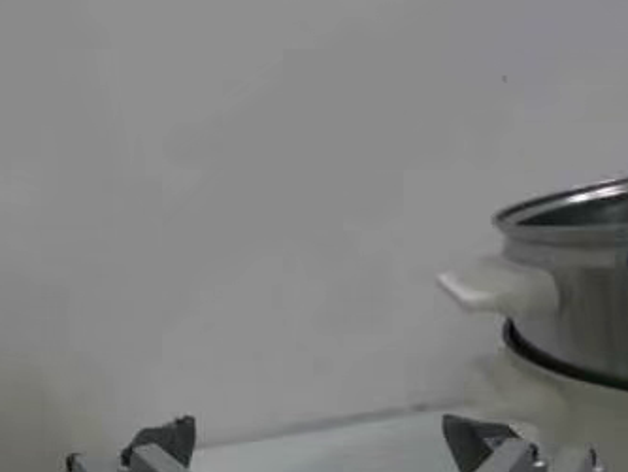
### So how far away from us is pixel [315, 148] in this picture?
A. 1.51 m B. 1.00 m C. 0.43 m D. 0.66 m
D

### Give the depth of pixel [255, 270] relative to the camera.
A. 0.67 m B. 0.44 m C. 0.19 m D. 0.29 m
A

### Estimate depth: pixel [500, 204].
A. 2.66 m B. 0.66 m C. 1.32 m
B

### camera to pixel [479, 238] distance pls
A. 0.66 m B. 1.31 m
A

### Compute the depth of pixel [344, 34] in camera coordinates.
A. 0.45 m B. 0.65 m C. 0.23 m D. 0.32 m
B

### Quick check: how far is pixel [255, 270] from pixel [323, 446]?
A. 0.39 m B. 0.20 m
B

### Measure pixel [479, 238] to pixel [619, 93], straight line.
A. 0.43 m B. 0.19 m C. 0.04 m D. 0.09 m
B

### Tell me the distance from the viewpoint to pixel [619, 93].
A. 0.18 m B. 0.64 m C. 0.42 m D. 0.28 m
B

